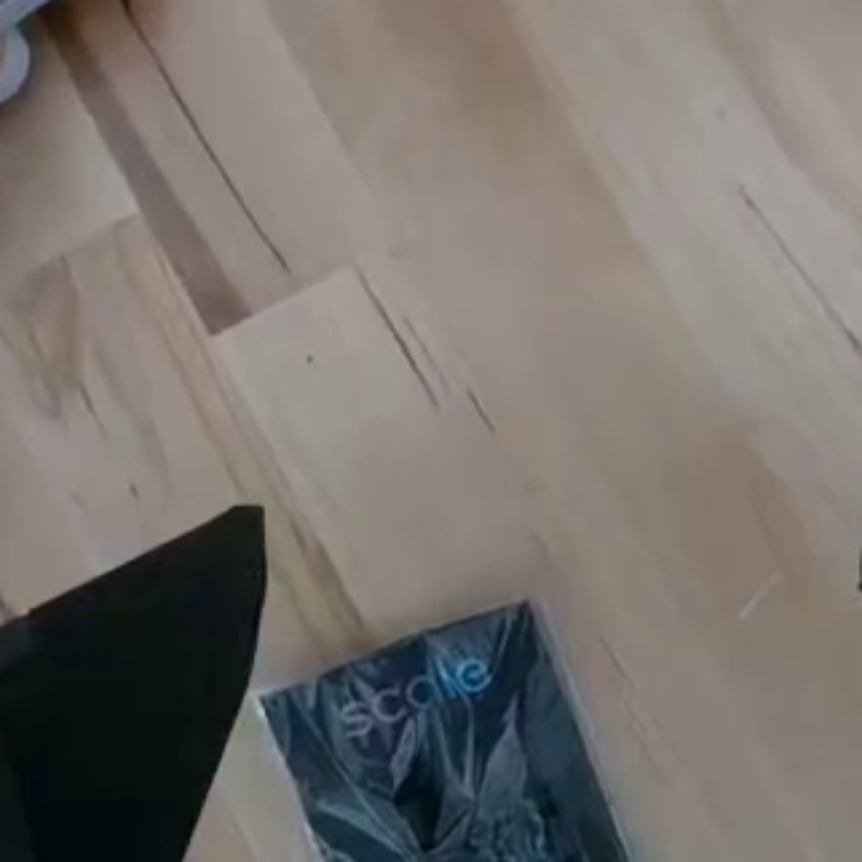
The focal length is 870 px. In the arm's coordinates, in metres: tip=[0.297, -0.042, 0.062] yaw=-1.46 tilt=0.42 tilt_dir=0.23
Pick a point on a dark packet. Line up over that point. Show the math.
Dark packet: at (440, 758)
Going straight down, the gripper lands at: (552, 497)
Error right in the image ≈ -0.022 m
Error up in the image ≈ -0.052 m
Image right, in the arm's axes = (cos(yaw), sin(yaw)) = (cos(-1.46), sin(-1.46)) = (0.111, -0.994)
Image up, in the arm's axes = (-sin(yaw), cos(yaw)) = (0.994, 0.111)
Move = error right · image right + error up · image up = -0.022 · (0.111, -0.994) + (-0.052) · (0.994, 0.111) = (-0.054, 0.016) m
New position = tip + move = (0.297, -0.042) + (-0.054, 0.016) = (0.243, -0.026) m
Distance to move = √((-0.054)² + 0.016²) = 0.056 m
Already lined up (within 0.02 m)? 0.056 ≥ 0.02, so no
